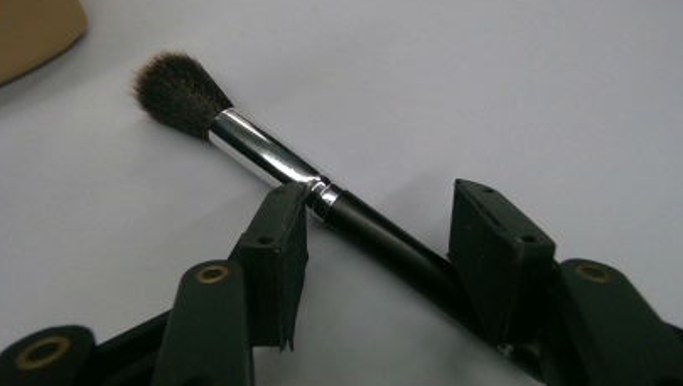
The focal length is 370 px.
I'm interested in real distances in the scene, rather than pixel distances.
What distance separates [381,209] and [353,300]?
29 mm

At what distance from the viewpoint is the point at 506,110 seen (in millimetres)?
133

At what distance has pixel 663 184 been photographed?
0.400ft

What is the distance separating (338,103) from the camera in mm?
131

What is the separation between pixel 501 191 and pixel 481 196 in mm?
43

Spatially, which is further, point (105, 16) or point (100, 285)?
point (105, 16)

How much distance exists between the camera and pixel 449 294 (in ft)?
0.288

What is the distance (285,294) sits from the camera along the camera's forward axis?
0.224 feet

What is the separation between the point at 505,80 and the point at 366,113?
0.056 meters

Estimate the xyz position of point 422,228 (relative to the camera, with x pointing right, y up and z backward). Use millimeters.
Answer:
(25, -11, -112)

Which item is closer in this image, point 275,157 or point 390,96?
point 275,157

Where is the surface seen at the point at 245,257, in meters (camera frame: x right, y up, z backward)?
(-0.017, -0.012, -0.066)

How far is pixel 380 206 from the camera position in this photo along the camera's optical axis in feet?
0.377

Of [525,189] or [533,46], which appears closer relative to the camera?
[525,189]

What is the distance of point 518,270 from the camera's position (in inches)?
2.51

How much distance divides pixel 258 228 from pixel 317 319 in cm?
4.0

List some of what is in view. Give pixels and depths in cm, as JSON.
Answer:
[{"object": "black-handled makeup brush", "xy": [263, 157], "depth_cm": 11.0}]

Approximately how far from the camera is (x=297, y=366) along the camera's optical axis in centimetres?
9.5
